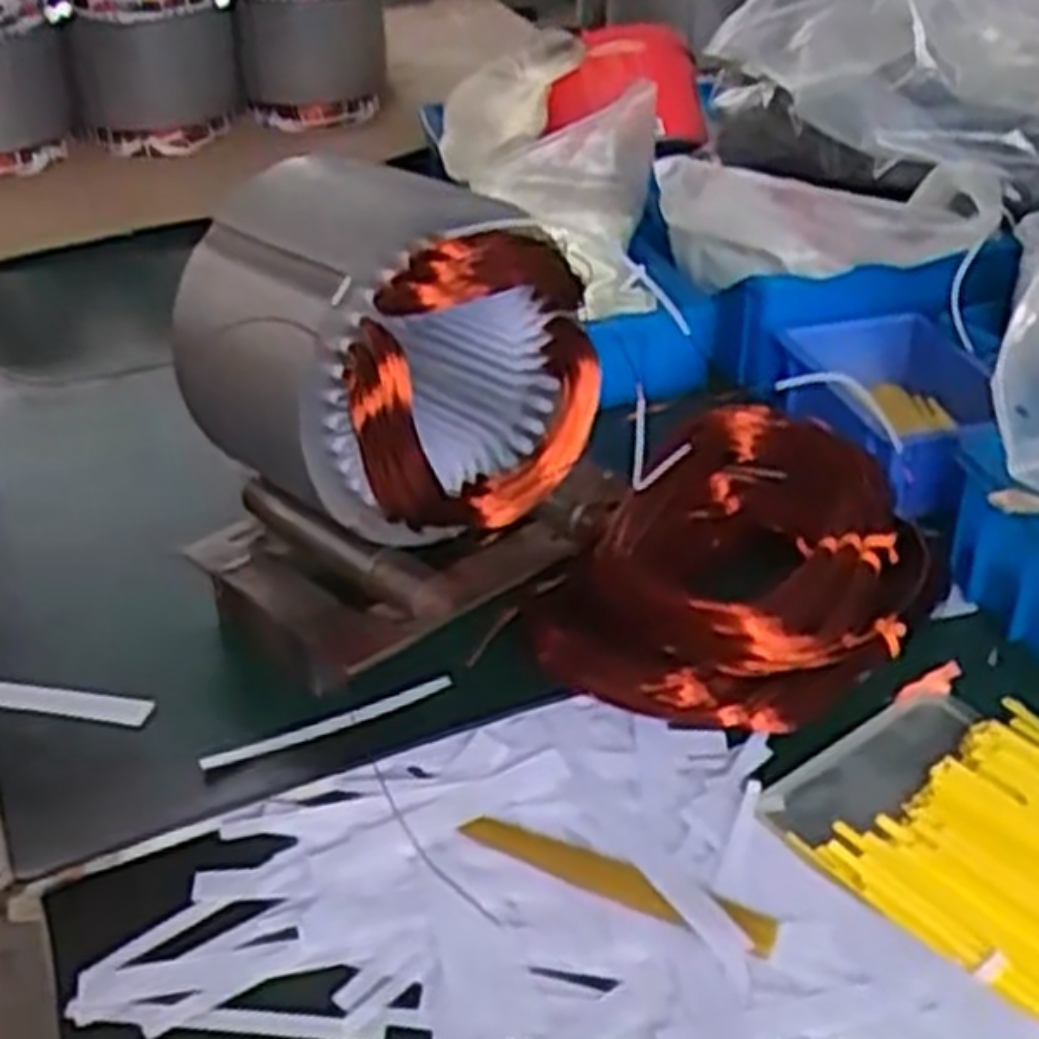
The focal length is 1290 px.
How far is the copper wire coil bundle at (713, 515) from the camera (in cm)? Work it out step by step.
Edge pixels: (860, 446), (625, 709)
Real size ≈ 16.4 cm
Size in the image = sqrt((860 - 625)^2 + (709 - 446)^2) = 353 px
Depth = focal length * real size / size in the image = 1290 * 16.4 / 353 = 59.9 cm
